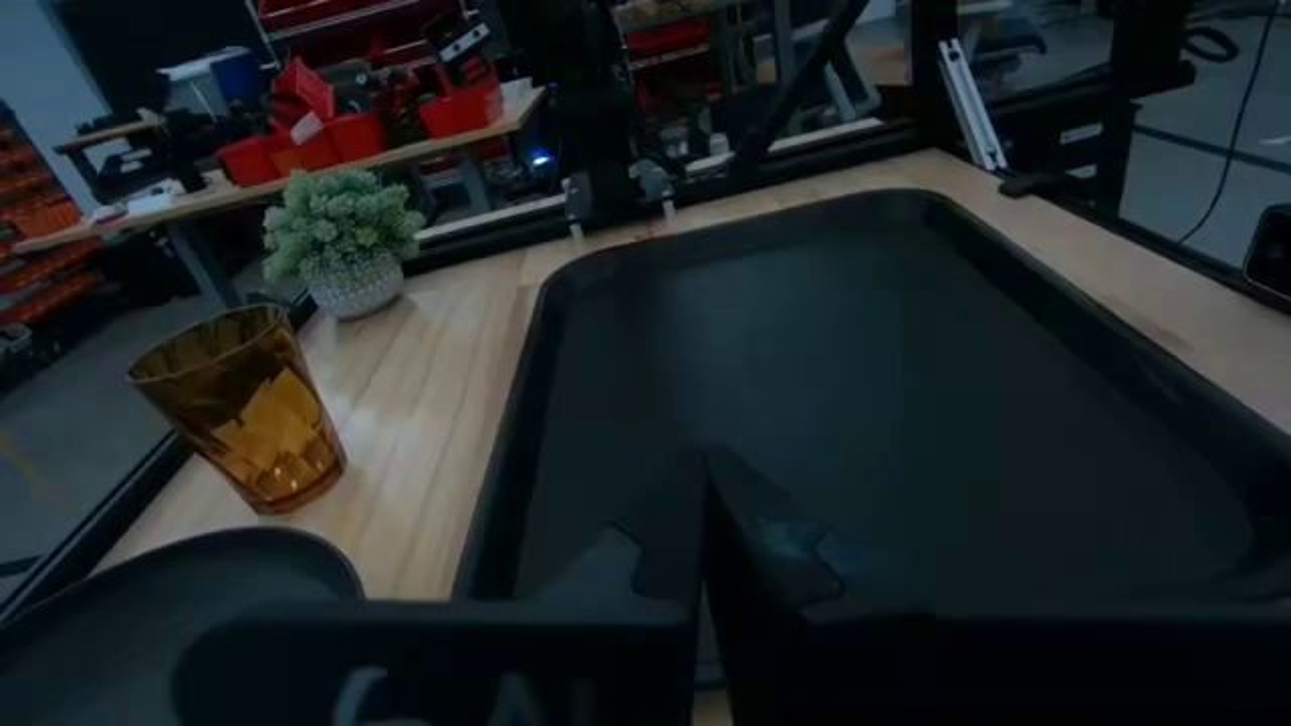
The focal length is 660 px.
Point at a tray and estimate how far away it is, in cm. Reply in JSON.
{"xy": [868, 384], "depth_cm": 38.5}
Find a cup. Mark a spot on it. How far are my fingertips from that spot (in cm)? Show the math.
Where the fingertips would meet: at (711, 484), depth ≈ 11.0 cm
Cup: at (245, 404), depth ≈ 37.4 cm
Ahead = object depth − fingertip depth = 37.4 − 11.0 = 26.4 cm
Right of the fingertips ≈ -24.4 cm
Down from the fingertips ≈ 0.1 cm
Distance = √(ahead² + right² + down²) = √(26.4² + (-24.4)² + 0.1²) = 35.9 cm
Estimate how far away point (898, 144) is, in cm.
72.2
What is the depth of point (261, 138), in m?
2.107
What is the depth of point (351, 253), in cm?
61.6
